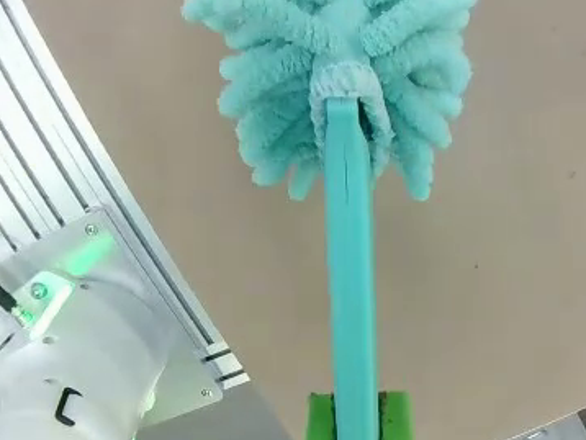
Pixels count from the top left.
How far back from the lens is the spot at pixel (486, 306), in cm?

Around 40.0 centimeters.

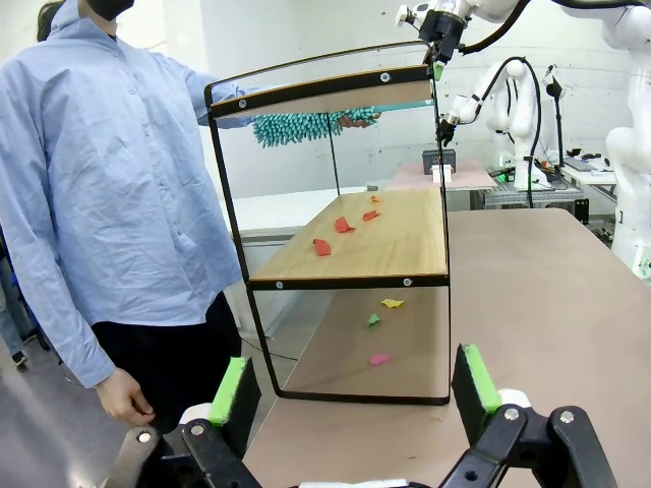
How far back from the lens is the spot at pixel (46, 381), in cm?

Around 192.1 centimeters.

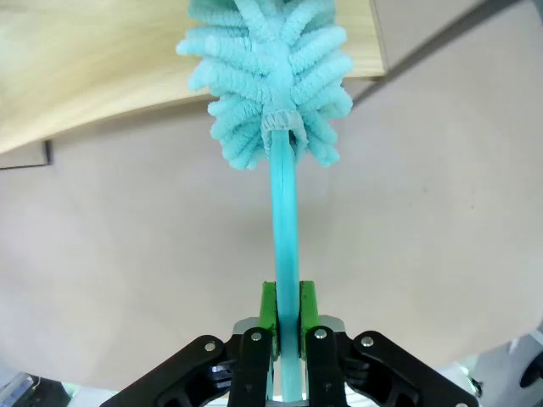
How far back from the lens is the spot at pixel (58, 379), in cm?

Around 42.5 centimeters.

